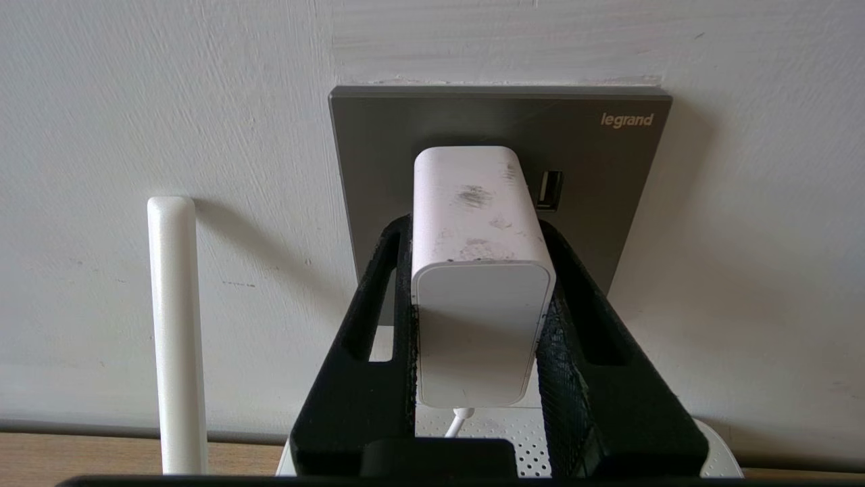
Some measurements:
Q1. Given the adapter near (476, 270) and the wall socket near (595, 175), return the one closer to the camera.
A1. Pretty sure it's the adapter.

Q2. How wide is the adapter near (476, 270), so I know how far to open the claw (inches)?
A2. Best guess: 1.2 in.

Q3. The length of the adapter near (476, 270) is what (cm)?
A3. It comes to about 7.0 cm.

